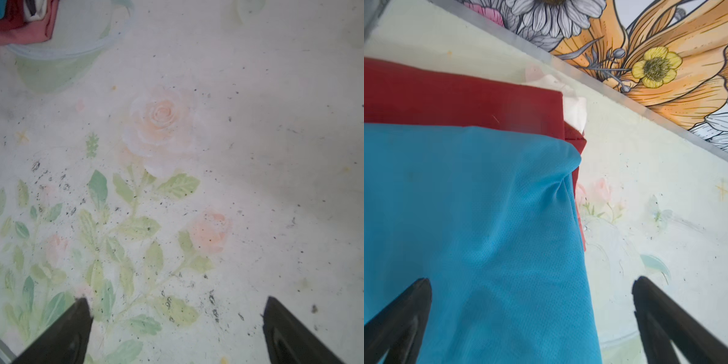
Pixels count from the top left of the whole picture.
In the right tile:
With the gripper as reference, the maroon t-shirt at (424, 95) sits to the left.
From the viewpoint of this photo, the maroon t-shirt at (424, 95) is 6.5 inches away.
